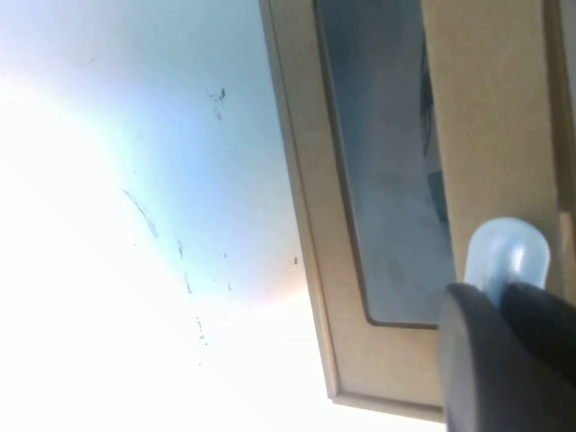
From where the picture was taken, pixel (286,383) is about 11.4 in away.
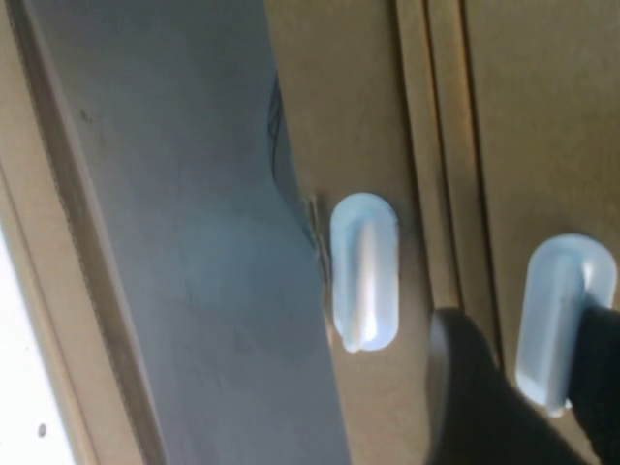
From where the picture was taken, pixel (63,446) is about 7.9 in away.
